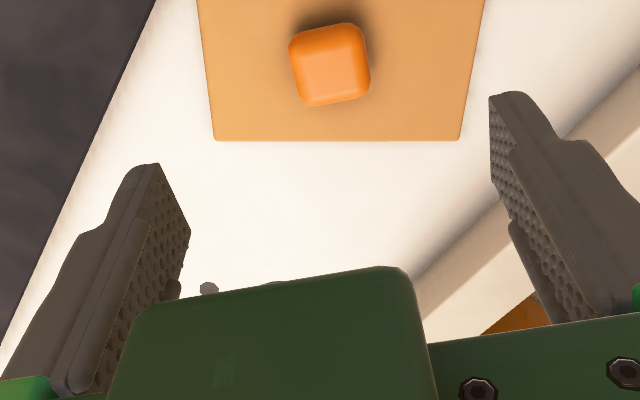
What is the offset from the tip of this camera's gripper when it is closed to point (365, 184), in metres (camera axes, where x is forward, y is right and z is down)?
(0.143, 0.024, 0.000)

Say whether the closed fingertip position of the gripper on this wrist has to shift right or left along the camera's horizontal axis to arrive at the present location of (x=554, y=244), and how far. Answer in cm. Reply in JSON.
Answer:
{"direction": "right", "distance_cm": 4.2}

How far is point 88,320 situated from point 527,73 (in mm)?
233

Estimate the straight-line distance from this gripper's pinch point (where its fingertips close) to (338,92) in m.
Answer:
0.09

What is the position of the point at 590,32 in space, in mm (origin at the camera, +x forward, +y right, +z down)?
(250, 128, -79)

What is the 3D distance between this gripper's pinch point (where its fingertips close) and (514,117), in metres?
0.05

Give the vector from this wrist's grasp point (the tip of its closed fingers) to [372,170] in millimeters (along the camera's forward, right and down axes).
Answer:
(137, 27, -7)

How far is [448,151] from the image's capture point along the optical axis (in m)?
0.29

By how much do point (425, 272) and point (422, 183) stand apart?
0.07m

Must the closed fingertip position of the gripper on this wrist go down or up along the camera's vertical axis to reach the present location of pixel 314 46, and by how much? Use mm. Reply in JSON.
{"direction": "up", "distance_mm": 58}

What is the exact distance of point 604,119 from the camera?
0.26 m

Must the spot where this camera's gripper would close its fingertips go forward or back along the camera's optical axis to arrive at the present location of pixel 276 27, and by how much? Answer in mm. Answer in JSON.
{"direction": "forward", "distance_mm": 84}

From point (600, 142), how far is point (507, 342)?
224 millimetres

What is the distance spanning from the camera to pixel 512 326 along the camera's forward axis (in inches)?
23.24

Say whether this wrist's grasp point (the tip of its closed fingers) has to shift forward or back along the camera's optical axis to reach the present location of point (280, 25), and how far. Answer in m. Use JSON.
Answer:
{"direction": "forward", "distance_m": 0.083}

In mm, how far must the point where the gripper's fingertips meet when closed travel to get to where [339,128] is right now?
119

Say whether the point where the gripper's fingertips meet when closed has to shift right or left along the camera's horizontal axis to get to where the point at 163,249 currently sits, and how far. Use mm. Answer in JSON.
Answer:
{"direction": "left", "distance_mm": 45}

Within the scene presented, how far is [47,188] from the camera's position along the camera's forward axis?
282 mm

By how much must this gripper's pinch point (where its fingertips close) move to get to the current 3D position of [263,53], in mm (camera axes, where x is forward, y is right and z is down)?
(91, -29, -60)

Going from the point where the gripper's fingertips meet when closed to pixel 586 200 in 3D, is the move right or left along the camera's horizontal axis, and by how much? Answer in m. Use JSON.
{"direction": "right", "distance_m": 0.049}
